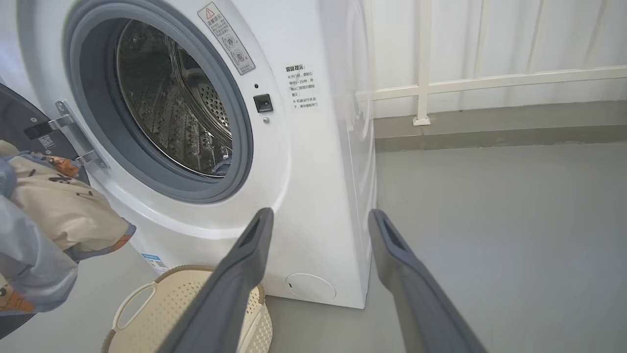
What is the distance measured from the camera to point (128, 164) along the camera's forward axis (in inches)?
17.81

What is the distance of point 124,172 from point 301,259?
392 mm

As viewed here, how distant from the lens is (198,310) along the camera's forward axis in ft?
0.175

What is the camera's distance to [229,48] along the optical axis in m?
0.276

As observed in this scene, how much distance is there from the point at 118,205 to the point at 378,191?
72.9cm

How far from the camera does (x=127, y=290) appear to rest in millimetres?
686

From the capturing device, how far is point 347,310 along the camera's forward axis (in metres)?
0.513

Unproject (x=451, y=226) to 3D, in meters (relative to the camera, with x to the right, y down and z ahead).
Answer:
(0.372, 0.129, 0.642)

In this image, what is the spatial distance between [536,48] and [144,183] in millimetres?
1261

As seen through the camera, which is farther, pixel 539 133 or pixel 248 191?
pixel 539 133

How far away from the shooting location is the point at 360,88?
16.25 inches

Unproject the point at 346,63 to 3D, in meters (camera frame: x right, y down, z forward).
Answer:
(0.042, -0.148, 0.307)

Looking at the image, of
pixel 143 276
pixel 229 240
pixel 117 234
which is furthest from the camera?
pixel 143 276

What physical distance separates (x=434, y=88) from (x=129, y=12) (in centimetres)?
97.9

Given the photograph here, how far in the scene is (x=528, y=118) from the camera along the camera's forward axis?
2.953ft

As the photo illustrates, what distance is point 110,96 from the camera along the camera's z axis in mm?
433

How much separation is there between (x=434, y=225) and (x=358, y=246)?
354 mm

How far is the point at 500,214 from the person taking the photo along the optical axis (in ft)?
2.098

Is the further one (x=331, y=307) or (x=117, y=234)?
(x=331, y=307)

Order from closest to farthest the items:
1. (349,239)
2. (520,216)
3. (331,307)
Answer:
(349,239) < (331,307) < (520,216)

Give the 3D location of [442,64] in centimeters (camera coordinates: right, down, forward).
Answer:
(50.1, -44.1, 91.6)

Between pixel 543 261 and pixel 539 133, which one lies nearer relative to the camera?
pixel 543 261

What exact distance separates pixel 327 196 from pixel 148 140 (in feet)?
1.402
